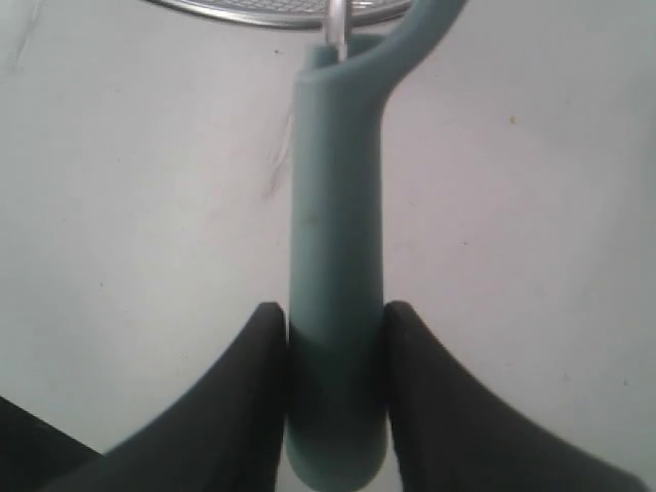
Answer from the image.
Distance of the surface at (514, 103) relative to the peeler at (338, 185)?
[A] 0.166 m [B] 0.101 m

A

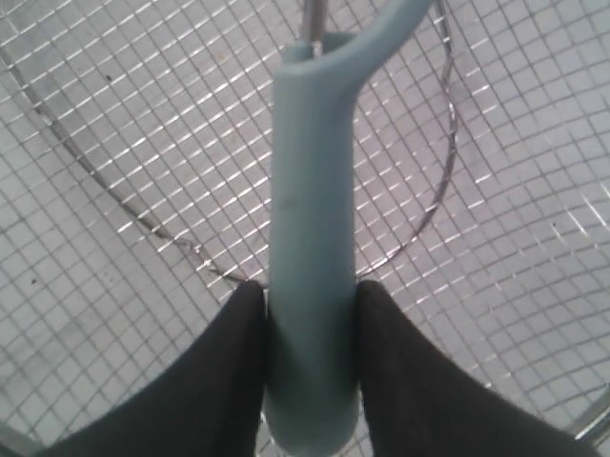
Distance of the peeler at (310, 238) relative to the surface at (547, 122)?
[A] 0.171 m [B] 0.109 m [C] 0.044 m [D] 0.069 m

B

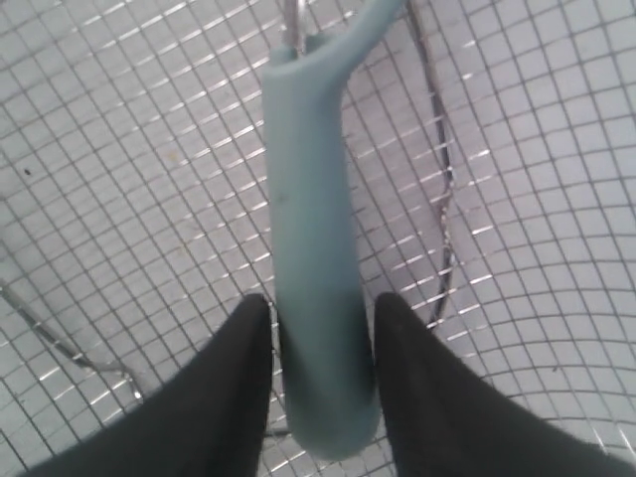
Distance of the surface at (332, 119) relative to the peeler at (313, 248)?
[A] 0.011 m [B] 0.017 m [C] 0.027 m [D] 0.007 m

C

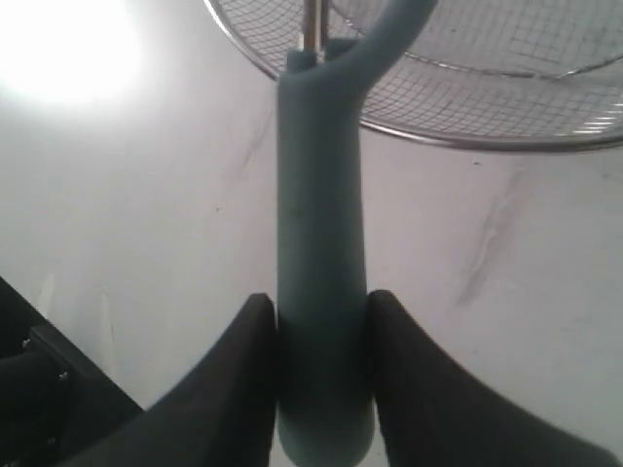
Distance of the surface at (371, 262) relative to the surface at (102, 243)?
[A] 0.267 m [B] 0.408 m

A

